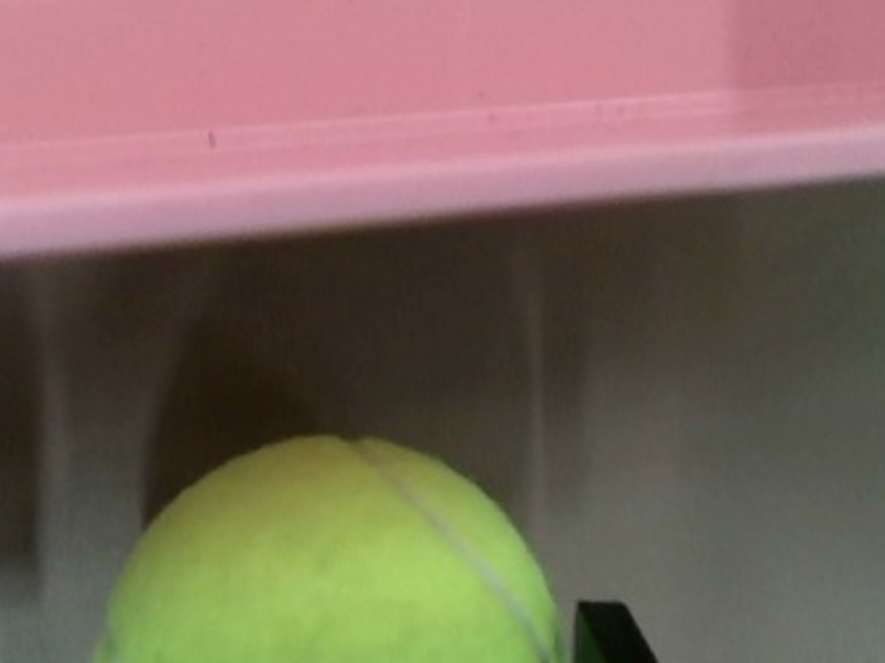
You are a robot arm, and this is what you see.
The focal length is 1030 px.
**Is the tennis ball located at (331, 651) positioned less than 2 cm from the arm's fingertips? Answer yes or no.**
no

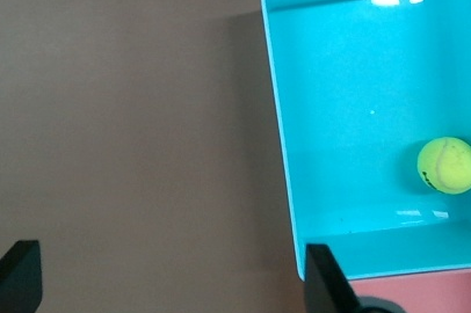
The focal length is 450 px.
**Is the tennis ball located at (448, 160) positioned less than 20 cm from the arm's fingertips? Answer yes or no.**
no

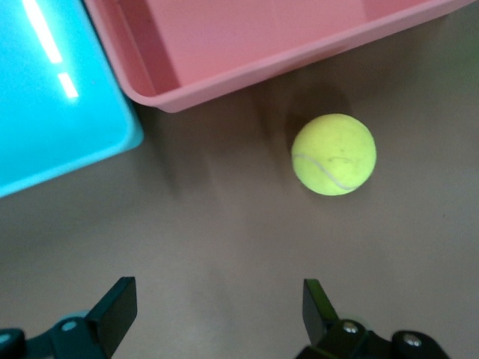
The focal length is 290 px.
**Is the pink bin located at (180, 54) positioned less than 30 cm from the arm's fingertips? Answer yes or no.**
yes

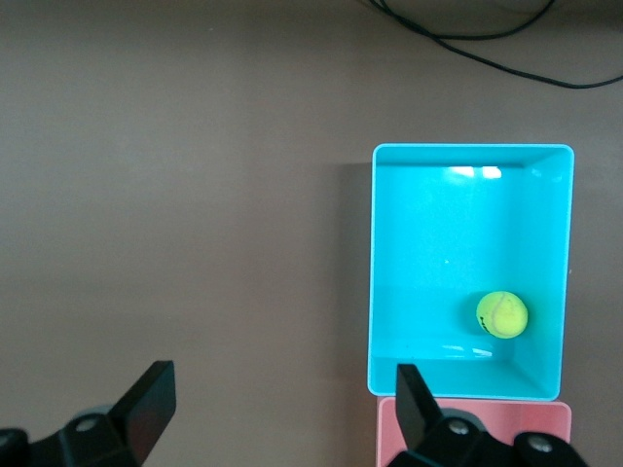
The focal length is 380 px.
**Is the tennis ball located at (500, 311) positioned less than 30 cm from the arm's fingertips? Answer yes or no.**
no

